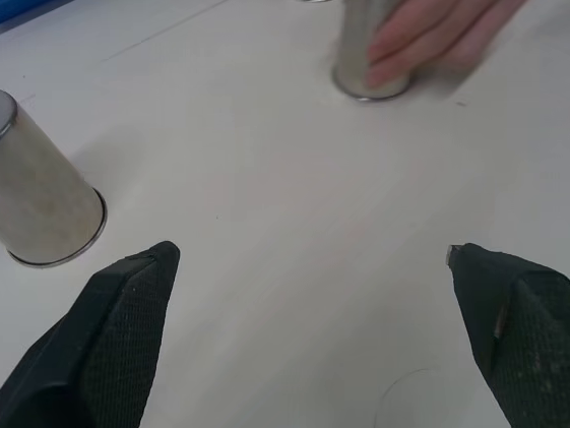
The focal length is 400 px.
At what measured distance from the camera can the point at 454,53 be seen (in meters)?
0.255

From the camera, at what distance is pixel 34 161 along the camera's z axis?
19.3 cm

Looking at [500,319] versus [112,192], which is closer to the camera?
[500,319]

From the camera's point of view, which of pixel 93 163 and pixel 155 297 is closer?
pixel 155 297

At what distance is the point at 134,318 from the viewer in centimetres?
7.3

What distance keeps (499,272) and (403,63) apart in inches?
8.45

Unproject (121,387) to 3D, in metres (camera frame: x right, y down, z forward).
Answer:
(-0.028, 0.030, 0.067)

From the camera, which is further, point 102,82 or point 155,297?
point 102,82

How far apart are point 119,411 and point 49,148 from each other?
180 millimetres

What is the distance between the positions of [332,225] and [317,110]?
94 millimetres

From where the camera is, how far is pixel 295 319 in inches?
7.79

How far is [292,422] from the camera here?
173 millimetres

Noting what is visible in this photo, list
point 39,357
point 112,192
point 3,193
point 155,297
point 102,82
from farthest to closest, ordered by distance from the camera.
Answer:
point 102,82
point 112,192
point 3,193
point 155,297
point 39,357

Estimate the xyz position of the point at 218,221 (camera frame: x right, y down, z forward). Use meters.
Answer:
(-0.039, 0.004, 0.236)

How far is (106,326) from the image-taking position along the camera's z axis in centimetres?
6.3

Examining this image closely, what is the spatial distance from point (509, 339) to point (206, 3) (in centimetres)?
37.3

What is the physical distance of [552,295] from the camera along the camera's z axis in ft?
0.223

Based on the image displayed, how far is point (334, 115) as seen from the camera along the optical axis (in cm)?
27.8

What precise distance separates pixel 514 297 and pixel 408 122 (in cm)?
21.6

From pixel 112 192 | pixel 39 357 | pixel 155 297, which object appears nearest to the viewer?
pixel 39 357

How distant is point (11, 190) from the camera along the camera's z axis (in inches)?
7.49

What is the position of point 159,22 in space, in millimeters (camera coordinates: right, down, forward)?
(-110, -167, 349)
